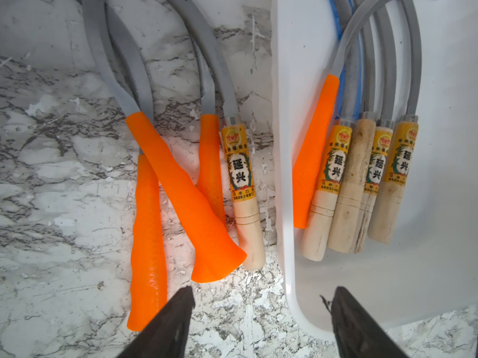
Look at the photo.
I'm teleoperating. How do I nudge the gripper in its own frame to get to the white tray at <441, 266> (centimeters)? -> 20.0 right, 8.7 down, 9.3 forward
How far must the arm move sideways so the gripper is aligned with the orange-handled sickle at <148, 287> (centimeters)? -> 9.6 left
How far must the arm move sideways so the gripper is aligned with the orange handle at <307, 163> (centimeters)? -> 4.9 right
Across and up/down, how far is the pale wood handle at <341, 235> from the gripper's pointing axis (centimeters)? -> 8.3 right, 4.4 down
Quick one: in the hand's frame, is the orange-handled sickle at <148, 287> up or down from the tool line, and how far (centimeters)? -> 6.9 down
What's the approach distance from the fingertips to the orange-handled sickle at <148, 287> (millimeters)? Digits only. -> 56
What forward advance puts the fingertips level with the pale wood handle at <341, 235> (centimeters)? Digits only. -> 9.1
